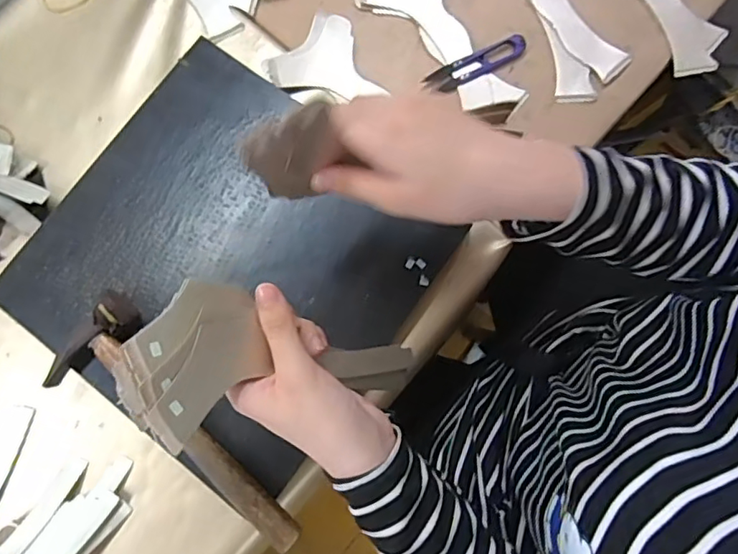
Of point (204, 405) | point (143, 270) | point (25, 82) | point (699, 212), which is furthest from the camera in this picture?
point (25, 82)

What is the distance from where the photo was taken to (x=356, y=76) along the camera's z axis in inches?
20.54

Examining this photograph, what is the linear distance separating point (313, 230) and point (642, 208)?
9.64 inches

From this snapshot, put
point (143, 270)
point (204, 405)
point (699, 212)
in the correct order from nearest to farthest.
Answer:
1. point (204, 405)
2. point (699, 212)
3. point (143, 270)

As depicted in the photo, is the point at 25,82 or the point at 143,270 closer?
the point at 143,270

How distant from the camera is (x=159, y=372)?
11.43 inches

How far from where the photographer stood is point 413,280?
1.548 ft

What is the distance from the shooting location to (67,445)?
46.2 centimetres

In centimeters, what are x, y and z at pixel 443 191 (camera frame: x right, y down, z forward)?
(4.2, -4.9, 32.7)

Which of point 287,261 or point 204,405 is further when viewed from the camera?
point 287,261

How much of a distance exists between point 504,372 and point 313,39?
13.74 inches

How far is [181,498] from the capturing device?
0.459 m

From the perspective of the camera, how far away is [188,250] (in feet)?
1.530

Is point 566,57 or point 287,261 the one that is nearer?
point 287,261

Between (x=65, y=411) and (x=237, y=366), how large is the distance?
0.244m

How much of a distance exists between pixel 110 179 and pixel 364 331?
0.258 meters

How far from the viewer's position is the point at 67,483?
0.453 meters

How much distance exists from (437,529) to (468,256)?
0.215 meters

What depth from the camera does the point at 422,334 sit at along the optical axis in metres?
0.468

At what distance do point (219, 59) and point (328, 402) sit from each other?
342 millimetres

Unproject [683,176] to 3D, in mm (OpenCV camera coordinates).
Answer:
(194, -62, 361)

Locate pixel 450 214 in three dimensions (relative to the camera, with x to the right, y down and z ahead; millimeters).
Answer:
(48, -36, 334)

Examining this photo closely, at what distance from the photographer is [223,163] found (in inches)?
18.98
